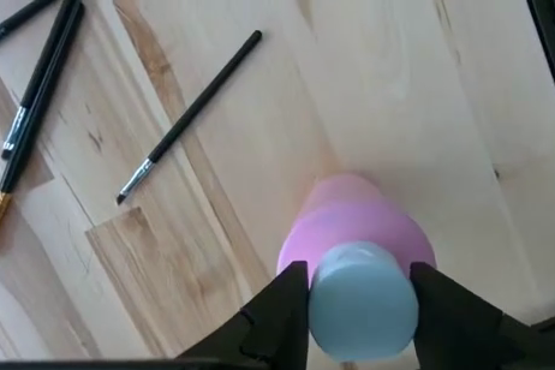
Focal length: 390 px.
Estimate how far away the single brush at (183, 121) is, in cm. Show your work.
True span ≈ 14.4 cm
Edges: (116, 201), (261, 31)
Span in the image = √((261 − 116)² + (201 − 31)²) = 223 px
Distance = focal length × true span ÷ span in the image = 390 × 14.4 ÷ 223 = 25.2 cm
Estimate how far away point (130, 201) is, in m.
0.26
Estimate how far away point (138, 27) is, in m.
0.24
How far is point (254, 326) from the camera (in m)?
0.07
